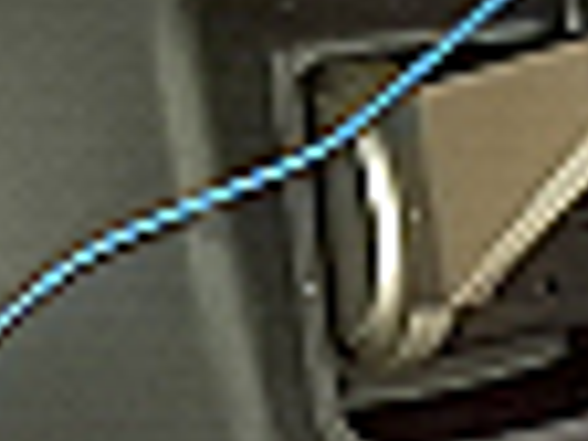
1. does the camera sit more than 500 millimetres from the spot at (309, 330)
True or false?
False.
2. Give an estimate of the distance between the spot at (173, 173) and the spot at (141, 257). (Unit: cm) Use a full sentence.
Measured in 3D, the distance from the spot at (173, 173) to the spot at (141, 257) is 3.7 centimetres.
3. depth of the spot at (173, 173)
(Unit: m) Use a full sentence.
The range from the camera to the spot at (173, 173) is 0.387 metres.
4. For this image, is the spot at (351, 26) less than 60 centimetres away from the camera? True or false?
True.
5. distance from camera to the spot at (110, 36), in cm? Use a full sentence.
The depth of the spot at (110, 36) is 38.7 centimetres.
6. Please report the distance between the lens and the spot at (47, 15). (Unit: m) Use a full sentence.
Seen from the camera, the spot at (47, 15) lies at a depth of 0.382 metres.
